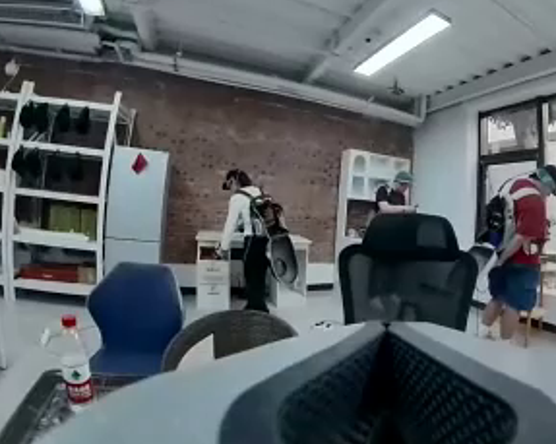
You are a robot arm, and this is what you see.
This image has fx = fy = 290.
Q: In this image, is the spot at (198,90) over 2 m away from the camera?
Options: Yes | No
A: Yes
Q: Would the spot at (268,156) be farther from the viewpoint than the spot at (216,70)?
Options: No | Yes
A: Yes
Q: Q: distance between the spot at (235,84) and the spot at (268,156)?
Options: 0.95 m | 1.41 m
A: 0.95 m
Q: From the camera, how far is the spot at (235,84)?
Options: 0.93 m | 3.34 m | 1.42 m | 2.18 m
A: 3.34 m
